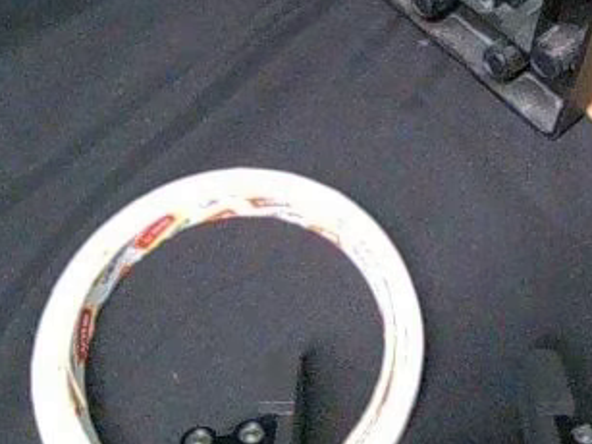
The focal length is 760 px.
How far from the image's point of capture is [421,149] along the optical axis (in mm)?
216

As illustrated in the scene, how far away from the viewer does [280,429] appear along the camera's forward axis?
16.7 cm

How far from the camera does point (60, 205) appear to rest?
0.22 m

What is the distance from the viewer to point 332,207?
20.1cm

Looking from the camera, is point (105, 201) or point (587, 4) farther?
point (105, 201)

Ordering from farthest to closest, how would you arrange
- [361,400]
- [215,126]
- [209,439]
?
[215,126]
[361,400]
[209,439]

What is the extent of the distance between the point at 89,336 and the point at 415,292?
0.08m

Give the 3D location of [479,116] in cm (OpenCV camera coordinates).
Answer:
(5.4, -3.1, 21.8)

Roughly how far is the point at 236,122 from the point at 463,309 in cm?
8.7

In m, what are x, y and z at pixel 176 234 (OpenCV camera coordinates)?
(-0.032, 0.003, 0.213)

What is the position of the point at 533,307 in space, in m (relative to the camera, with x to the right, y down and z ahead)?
(0.060, 0.022, 0.190)

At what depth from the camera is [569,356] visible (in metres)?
0.18

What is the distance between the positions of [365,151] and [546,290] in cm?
6.4

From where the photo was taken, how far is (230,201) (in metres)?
0.21

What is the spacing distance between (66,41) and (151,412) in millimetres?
125

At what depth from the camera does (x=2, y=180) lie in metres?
0.23

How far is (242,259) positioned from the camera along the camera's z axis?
0.21 m

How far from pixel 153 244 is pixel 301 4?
0.09 m

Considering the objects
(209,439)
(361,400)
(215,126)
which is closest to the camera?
(209,439)

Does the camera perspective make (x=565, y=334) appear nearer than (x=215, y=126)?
Yes

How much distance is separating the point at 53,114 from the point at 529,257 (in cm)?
14.6

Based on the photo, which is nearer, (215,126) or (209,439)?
(209,439)

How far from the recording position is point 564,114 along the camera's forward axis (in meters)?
0.20
